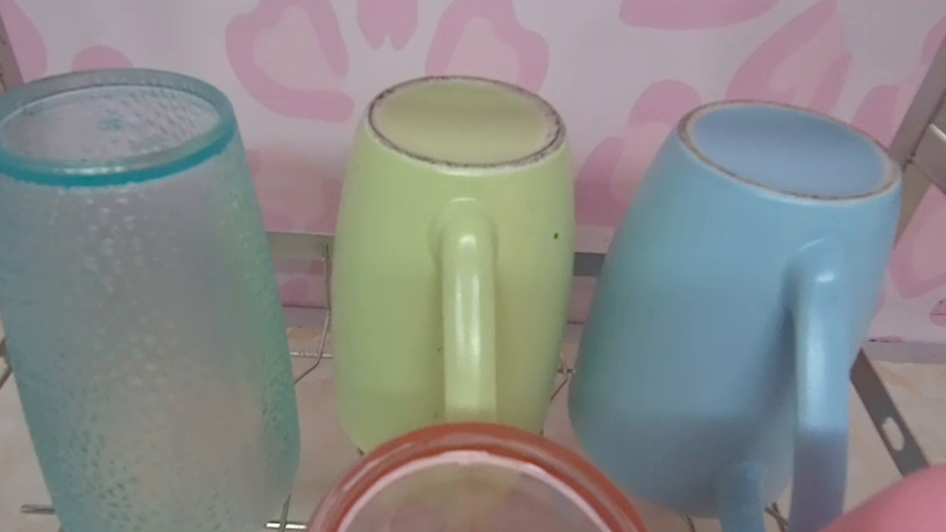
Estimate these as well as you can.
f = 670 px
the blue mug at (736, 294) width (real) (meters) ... 0.074
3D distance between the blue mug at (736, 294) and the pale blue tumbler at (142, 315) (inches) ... 5.9
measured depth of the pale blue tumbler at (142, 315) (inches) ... 6.1
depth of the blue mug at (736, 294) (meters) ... 0.174
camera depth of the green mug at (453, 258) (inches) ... 6.7
